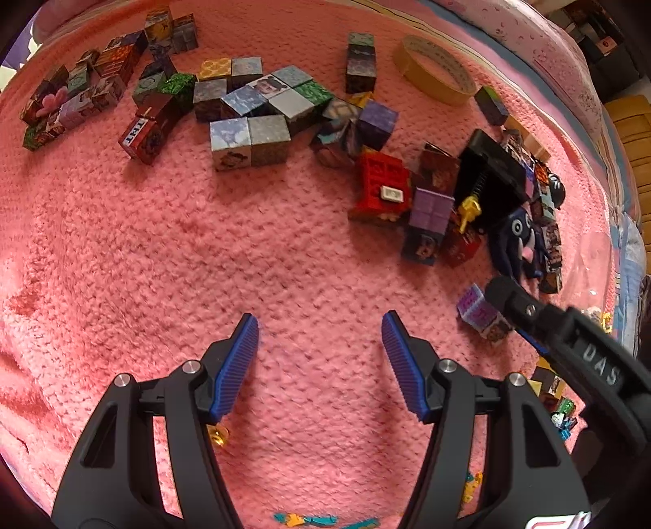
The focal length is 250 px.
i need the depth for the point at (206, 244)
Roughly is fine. 5 in
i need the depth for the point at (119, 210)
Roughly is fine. 4 in
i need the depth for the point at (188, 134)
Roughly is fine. 5 in
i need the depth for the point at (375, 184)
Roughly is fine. 5 in
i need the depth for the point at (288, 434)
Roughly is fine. 4 in
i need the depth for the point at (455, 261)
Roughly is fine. 6 in
